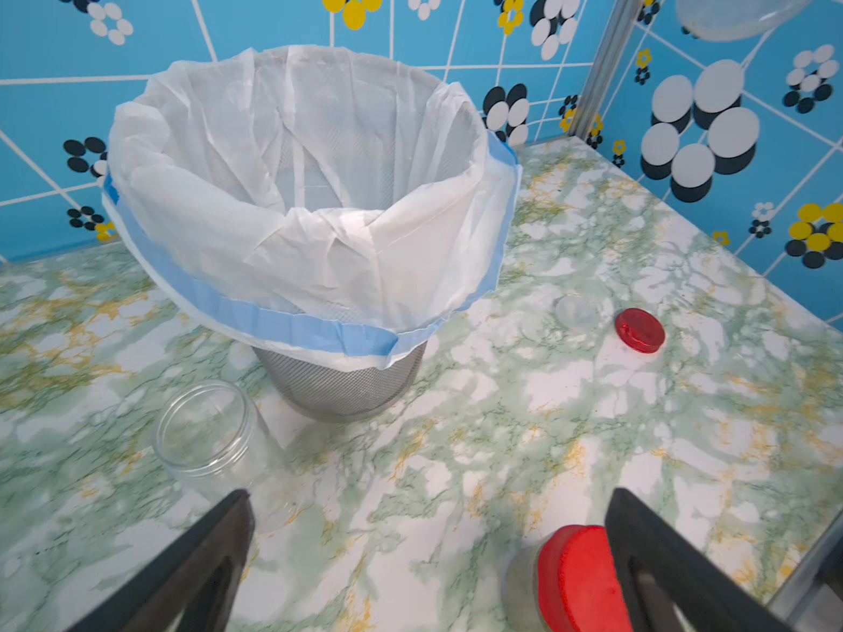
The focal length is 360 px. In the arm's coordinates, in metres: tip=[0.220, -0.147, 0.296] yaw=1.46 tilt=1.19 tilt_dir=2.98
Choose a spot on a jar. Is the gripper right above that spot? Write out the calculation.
Jar: at (216, 447)
Where the gripper would land: (386, 601)
Offset right in the image ≈ -0.107 m
Offset up in the image ≈ 0.055 m
Image right, in the arm's axes = (cos(yaw), sin(yaw)) = (cos(1.46), sin(1.46)) = (0.111, 0.994)
Image up, in the arm's axes = (-sin(yaw), cos(yaw)) = (-0.994, 0.111)
Move = offset right * image right + offset up * image up = -0.107 * (0.111, 0.994) + 0.055 * (-0.994, 0.111) = (-0.067, -0.100) m
Target = tip + move = (0.220, -0.147) + (-0.067, -0.100) = (0.153, -0.247) m
Distance to move = sqrt((-0.067)^2 + (-0.100)^2) = 0.120 m
Lined up (within 0.02 m)? 0.120 >= 0.02, so no
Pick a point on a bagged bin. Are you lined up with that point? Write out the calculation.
Bagged bin: at (313, 182)
Where the gripper would land: (386, 601)
Offset right in the image ≈ -0.103 m
Offset up in the image ≈ 0.325 m
Image right, in the arm's axes = (cos(yaw), sin(yaw)) = (cos(1.46), sin(1.46)) = (0.111, 0.994)
Image up, in the arm's axes = (-sin(yaw), cos(yaw)) = (-0.994, 0.111)
Move = offset right * image right + offset up * image up = -0.103 * (0.111, 0.994) + 0.325 * (-0.994, 0.111) = (-0.334, -0.066) m
Target = tip + move = (0.220, -0.147) + (-0.334, -0.066) = (-0.114, -0.213) m
Distance to move = sqrt((-0.334)^2 + (-0.066)^2) = 0.340 m
Lined up (within 0.02 m)? 0.340 >= 0.02, so no
